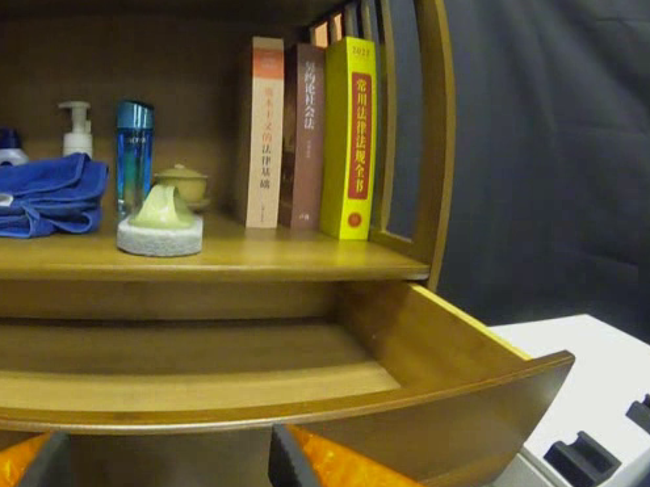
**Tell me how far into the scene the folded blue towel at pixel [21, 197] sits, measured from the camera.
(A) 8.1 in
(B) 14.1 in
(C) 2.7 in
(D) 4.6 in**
B

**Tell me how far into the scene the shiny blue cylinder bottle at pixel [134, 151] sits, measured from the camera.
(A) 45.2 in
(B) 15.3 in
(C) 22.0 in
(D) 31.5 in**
C

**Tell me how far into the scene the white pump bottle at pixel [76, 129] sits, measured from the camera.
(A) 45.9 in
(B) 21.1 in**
B

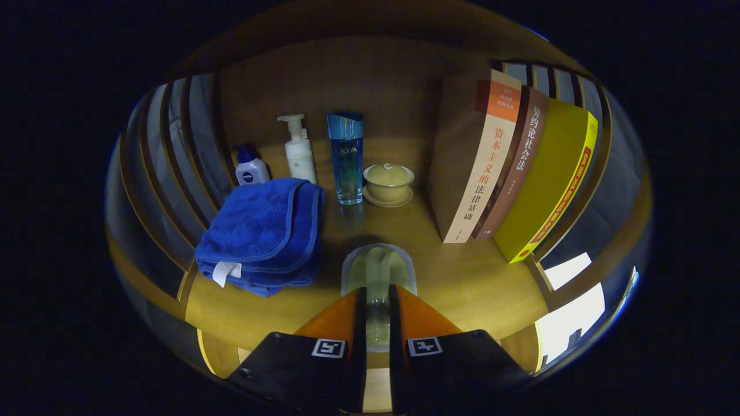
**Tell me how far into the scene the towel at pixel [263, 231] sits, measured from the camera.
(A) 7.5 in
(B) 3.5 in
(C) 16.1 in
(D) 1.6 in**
A

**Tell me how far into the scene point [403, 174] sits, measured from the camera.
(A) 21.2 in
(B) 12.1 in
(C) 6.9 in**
B

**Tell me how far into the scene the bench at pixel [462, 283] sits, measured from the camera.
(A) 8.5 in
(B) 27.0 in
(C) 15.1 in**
A

